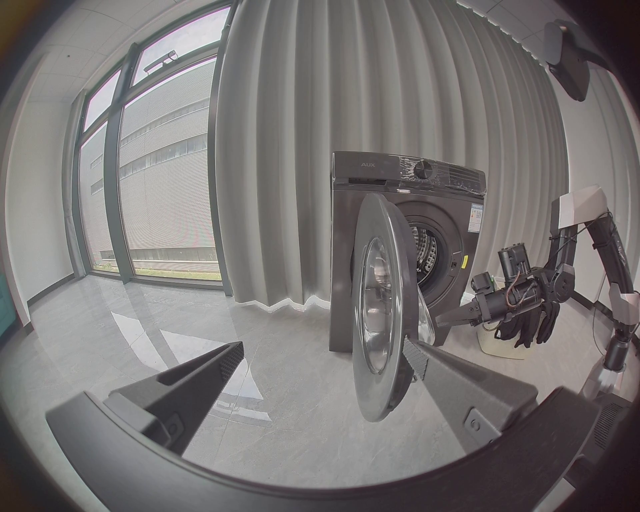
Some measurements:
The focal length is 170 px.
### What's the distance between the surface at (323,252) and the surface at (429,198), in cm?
64.1 centimetres

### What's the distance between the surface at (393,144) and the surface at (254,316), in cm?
134.6 centimetres

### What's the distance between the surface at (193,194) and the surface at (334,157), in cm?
123.0 centimetres

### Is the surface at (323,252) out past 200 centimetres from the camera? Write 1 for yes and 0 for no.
0

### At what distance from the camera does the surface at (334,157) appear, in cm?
49.8 centimetres

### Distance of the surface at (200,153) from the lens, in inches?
40.2 inches

